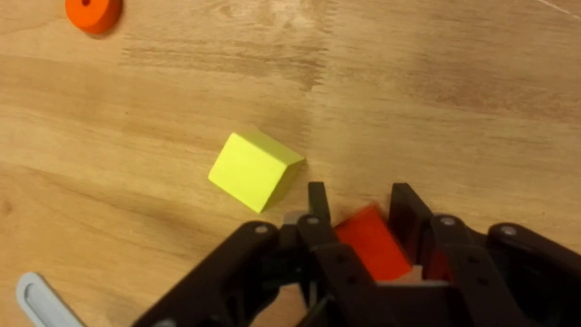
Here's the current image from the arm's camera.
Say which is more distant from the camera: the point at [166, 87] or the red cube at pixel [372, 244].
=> The point at [166, 87]
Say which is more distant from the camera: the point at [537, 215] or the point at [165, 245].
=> The point at [165, 245]
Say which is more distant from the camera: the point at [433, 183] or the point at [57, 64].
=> The point at [57, 64]
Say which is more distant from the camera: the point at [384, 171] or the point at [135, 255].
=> The point at [135, 255]
